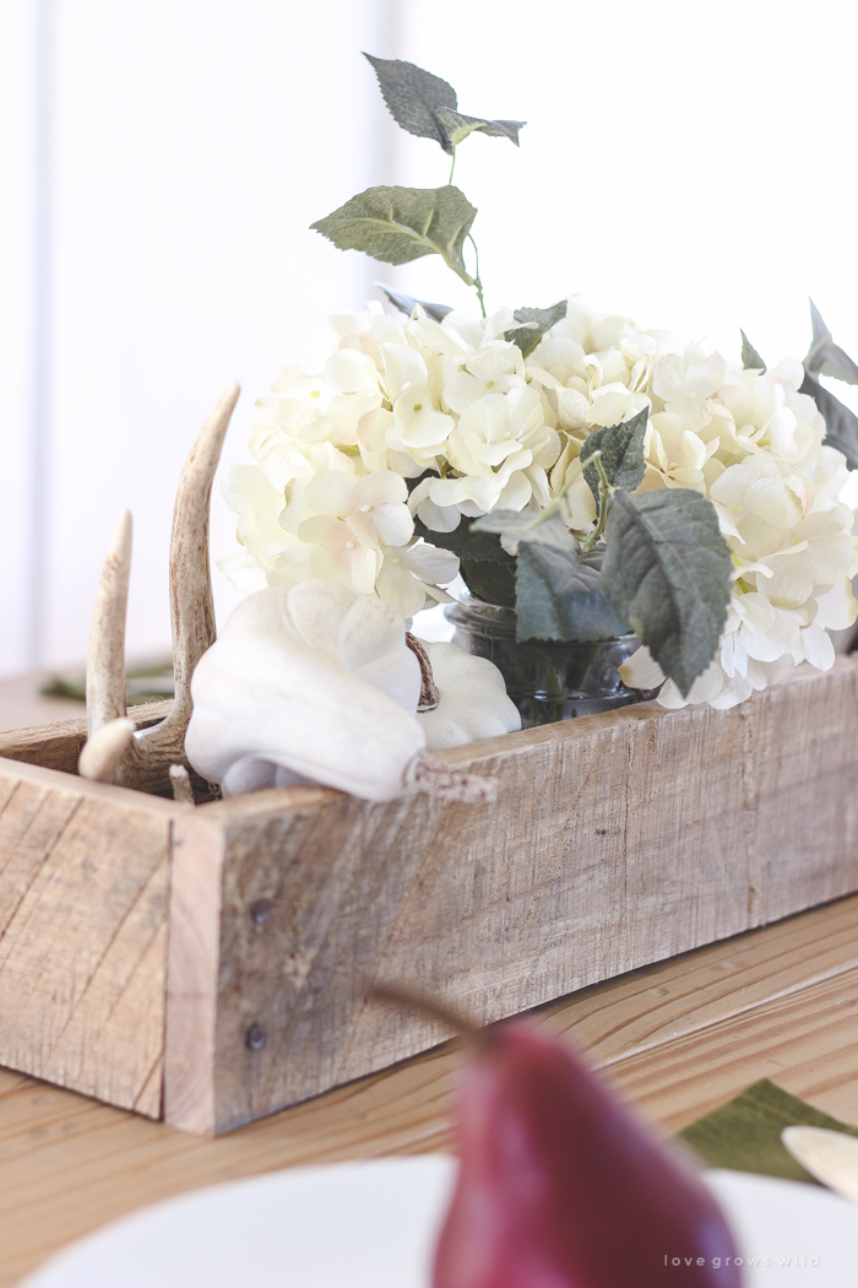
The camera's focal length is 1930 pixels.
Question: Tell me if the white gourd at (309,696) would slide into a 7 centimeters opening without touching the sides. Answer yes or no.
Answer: no

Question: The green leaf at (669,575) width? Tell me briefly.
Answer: The green leaf at (669,575) is roughly 5.4 centimeters across.

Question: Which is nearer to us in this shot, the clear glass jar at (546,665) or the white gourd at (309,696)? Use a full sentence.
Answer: Of the clear glass jar at (546,665) and the white gourd at (309,696), the shallower in depth is the white gourd.

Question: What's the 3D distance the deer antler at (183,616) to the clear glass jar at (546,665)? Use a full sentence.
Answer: The 3D distance between the deer antler at (183,616) and the clear glass jar at (546,665) comes to 18.0 centimeters.

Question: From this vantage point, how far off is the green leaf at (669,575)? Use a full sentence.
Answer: Relative to the camera, the green leaf at (669,575) sits at a depth of 79.4 centimeters.

